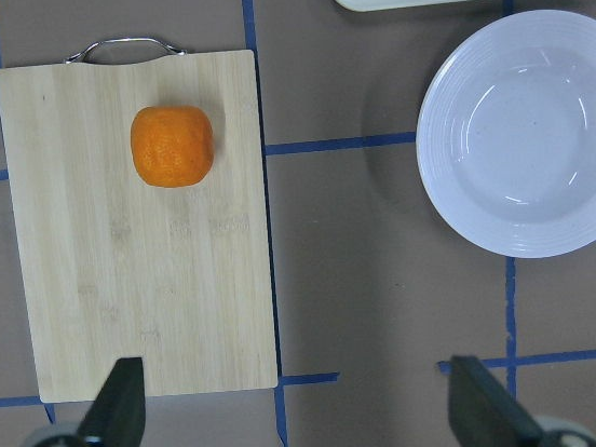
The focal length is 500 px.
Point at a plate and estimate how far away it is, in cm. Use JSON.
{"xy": [505, 133], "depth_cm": 47.5}
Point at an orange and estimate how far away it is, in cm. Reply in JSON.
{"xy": [172, 145], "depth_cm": 40.2}
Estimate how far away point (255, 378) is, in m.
0.504
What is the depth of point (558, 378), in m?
0.518
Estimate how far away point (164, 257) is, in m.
0.484
